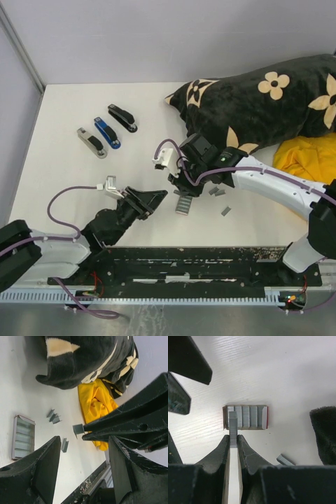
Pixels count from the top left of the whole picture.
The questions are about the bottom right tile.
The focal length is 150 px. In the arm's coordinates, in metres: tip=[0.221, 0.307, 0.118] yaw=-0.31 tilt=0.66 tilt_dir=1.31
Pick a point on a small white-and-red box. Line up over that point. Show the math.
Small white-and-red box: at (245, 417)
Spot straight below the gripper: (236, 415)
Offset right in the picture ≈ 0.015 m
Offset up in the picture ≈ -0.003 m
Picture right, in the arm's axes = (cos(yaw), sin(yaw)) = (cos(-0.31), sin(-0.31)) = (0.952, -0.305)
Picture up, in the arm's axes = (-sin(yaw), cos(yaw)) = (0.305, 0.952)
Move = offset right · picture right + offset up · picture up = 0.015 · (0.952, -0.305) + (-0.003) · (0.305, 0.952) = (0.013, -0.007) m
New position = tip + move = (0.221, 0.307) + (0.013, -0.007) = (0.234, 0.300) m
Length of the move = √(0.013² + (-0.007)²) = 0.015 m
Already lined up (within 0.02 m)? 0.015 < 0.02, so yes
